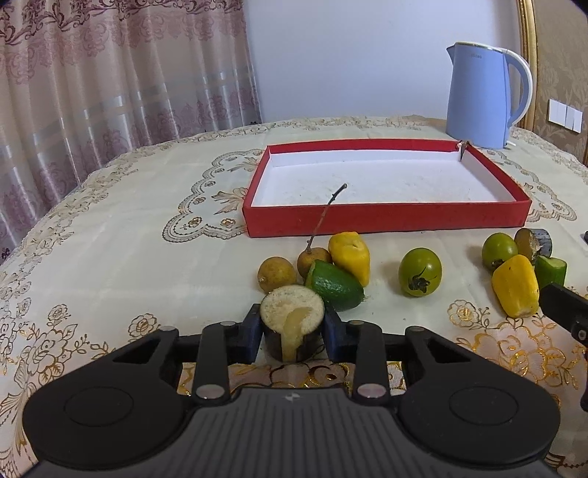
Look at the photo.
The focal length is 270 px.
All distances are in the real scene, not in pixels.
Input: Measure the straight-line distance from the point at (462, 63) to the point at (114, 109).
Output: 1002 mm
Input: Pick the farther one: the point at (114, 109) or the point at (462, 63).
Output: The point at (114, 109)
Input: Depth-wise, which is further back, the point at (271, 66) or the point at (486, 89)?
Output: The point at (271, 66)
Input: Quick one: depth of the point at (357, 271)?
Output: 181 mm
Input: What's the distance from my viewpoint to the point at (357, 136)?
Output: 503 mm
Input: What distance separates the point at (100, 291) from the camera?
Output: 222 mm
Input: For the log: distance between the point at (100, 291) and the point at (357, 271)?
Output: 238 mm
